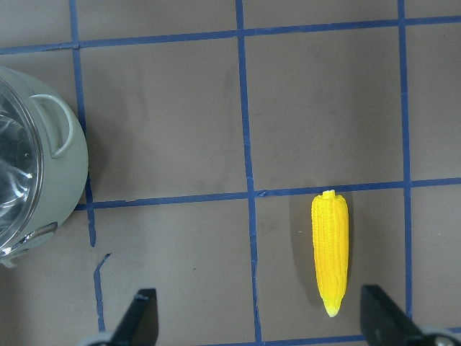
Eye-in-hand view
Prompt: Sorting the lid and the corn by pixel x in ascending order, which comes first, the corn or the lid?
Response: the lid

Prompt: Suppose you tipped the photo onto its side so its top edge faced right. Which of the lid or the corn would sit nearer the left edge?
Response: the corn

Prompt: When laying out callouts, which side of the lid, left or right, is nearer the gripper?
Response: right

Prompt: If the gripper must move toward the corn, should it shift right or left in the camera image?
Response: right

